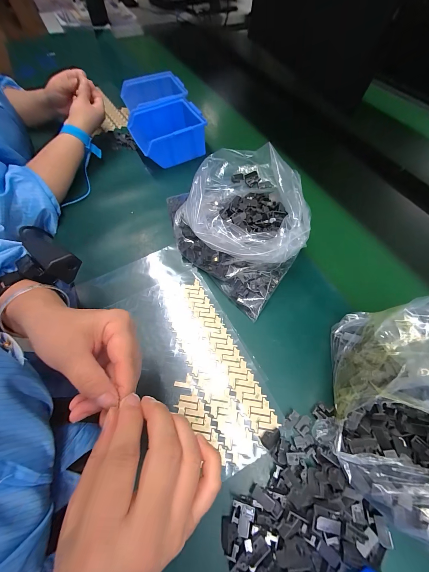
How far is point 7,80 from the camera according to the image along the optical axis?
505 millimetres

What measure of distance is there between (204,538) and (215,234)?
1.029ft

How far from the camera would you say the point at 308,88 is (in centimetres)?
65.6

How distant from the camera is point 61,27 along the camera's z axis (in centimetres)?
78.9

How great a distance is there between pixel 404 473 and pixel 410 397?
66 mm

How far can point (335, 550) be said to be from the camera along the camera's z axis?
20.2 centimetres

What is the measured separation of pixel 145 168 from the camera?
1.551 ft

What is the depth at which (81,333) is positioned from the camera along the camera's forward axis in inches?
7.13

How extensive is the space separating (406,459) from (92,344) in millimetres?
276

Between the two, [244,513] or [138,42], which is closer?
[244,513]

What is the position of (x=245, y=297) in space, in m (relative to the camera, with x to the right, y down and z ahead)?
(0.043, 0.015, 0.317)

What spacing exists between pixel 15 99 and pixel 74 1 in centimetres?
65.9

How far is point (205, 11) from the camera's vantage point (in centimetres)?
90.7

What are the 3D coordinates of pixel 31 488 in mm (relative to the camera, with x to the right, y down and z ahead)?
(-163, 180, 204)

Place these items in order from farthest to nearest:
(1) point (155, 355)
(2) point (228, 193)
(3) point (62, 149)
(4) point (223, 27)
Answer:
(4) point (223, 27)
(3) point (62, 149)
(2) point (228, 193)
(1) point (155, 355)

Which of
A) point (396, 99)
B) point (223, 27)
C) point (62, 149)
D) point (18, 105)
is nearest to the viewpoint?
point (62, 149)

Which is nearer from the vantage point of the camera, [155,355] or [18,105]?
[155,355]

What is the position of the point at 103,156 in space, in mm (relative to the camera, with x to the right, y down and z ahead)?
(-233, -273, 483)

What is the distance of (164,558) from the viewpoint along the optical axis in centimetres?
12.2

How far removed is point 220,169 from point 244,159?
0.04 m

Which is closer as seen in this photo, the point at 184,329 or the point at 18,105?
the point at 184,329

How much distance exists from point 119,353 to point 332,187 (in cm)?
58.0

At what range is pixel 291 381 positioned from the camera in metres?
0.28
